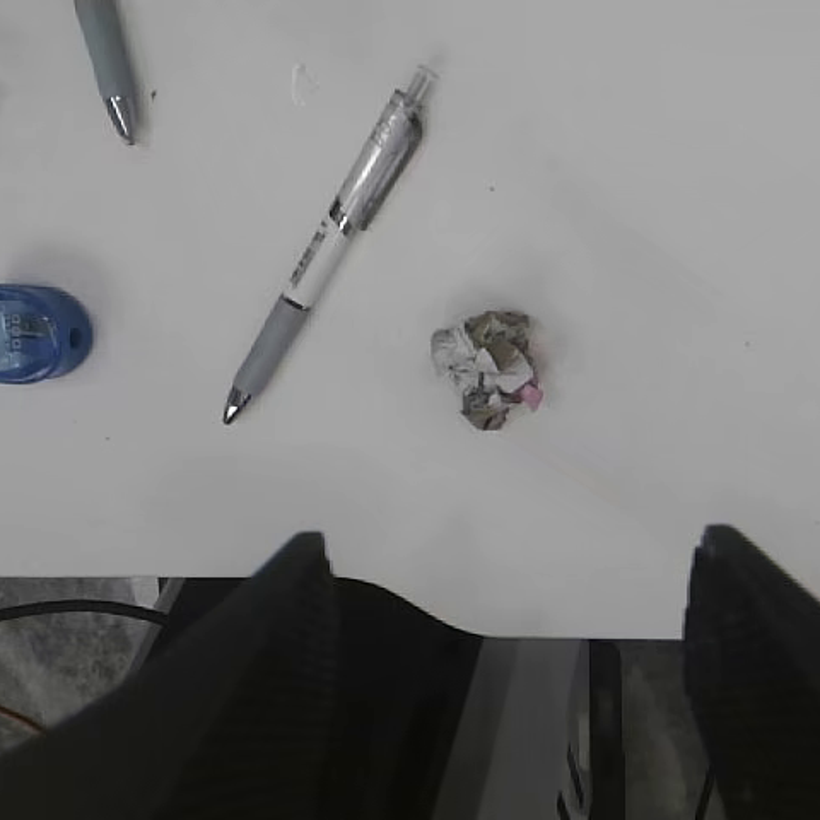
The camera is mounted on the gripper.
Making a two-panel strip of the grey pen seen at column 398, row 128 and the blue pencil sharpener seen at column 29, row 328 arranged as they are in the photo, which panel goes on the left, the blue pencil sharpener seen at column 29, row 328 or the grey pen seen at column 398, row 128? the blue pencil sharpener
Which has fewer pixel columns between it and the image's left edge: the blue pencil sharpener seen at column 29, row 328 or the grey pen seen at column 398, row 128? the blue pencil sharpener
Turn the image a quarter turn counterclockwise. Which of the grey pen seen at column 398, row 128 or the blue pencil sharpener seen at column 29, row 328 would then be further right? the blue pencil sharpener
